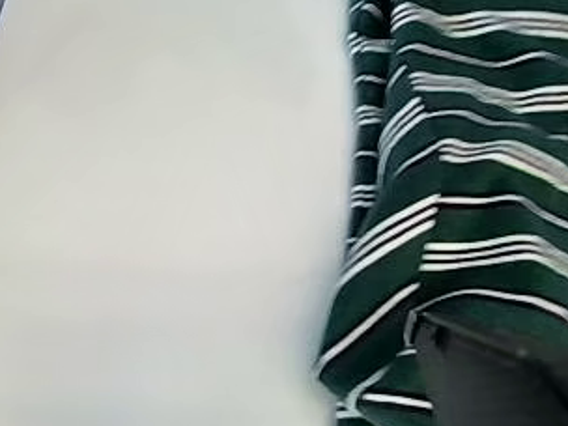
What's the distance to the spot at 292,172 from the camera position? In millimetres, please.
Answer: The spot at 292,172 appears at a camera distance of 220 mm.
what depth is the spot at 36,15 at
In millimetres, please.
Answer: The estimated depth of the spot at 36,15 from the camera is 246 mm.
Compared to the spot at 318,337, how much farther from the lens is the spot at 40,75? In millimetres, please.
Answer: Depth-wise, the spot at 40,75 exceeds the spot at 318,337 by 42 mm.
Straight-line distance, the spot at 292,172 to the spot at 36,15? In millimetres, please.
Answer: Straight-line distance, the spot at 292,172 to the spot at 36,15: 135 mm.
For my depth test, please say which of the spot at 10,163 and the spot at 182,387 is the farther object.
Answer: In this photo, of the spot at 10,163 and the spot at 182,387, the more distant one is the spot at 10,163.
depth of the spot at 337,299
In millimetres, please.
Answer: The spot at 337,299 has a depth from the camera of 188 mm.
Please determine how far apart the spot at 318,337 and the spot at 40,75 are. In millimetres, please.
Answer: Measured point to point, the spot at 318,337 and the spot at 40,75 are 156 mm apart.
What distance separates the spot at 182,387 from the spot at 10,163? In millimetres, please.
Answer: distance from the spot at 182,387 to the spot at 10,163 is roughly 110 mm
